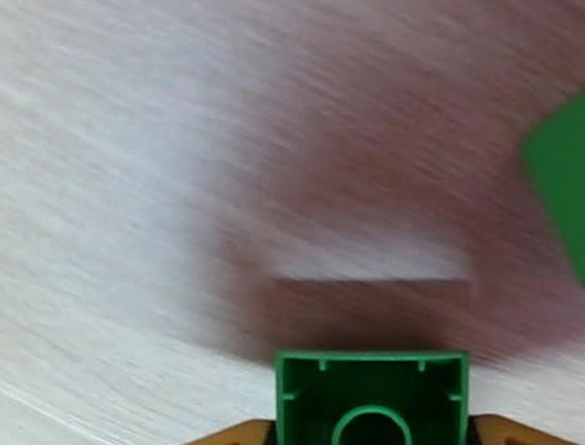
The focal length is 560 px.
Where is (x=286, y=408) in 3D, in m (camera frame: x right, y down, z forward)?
(-0.002, 0.030, 0.086)

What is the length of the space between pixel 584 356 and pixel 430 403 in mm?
33

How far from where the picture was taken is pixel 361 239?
3.43 inches

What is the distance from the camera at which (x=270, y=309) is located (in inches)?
3.86

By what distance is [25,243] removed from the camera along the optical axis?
3.92 inches

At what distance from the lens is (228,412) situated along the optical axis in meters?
0.12

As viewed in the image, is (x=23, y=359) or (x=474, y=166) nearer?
(x=474, y=166)

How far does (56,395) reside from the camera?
128 millimetres

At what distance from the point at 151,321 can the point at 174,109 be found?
0.04 metres

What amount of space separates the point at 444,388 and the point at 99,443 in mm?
97

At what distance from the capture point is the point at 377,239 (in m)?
0.09

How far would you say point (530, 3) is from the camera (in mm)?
63

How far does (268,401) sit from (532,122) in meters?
0.08

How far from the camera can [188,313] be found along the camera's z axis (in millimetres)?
102

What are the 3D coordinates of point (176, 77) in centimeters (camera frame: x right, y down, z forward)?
(-1.7, -2.0, 7.7)

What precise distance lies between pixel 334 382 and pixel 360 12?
2.43 inches

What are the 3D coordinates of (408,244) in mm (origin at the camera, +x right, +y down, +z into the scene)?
(18, 4, 86)

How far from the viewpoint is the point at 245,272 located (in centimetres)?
9.4

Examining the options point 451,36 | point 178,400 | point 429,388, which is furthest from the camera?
point 178,400

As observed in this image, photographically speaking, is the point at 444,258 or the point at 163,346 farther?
the point at 163,346

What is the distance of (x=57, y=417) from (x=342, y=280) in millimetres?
96

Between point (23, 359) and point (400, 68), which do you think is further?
point (23, 359)

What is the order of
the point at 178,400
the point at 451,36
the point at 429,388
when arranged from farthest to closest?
the point at 178,400 → the point at 429,388 → the point at 451,36
